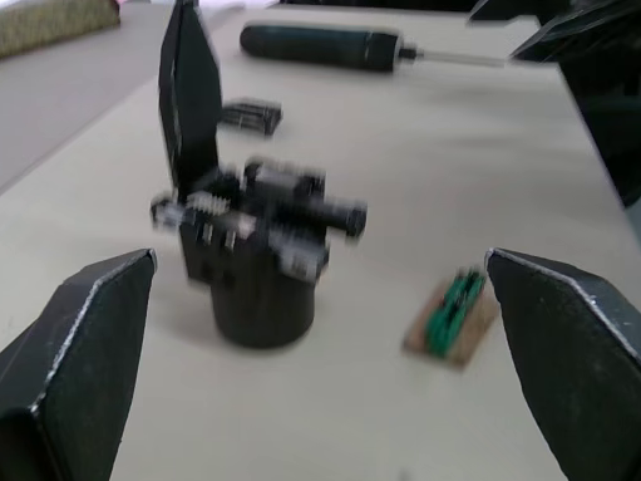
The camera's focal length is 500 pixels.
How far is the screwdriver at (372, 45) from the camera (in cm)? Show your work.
Physical size ≈ 4.0 cm
Endpoints: (370, 71), (374, 30)
Size in pixels = sqrt((374 - 370)^2 + (71 - 30)^2) = 41 px
Distance = focal length * physical size / size in pixels = 500 * 4.0 / 41 = 48.8 cm
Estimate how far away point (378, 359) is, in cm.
21.3
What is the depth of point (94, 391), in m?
0.07
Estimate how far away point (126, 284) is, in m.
0.09
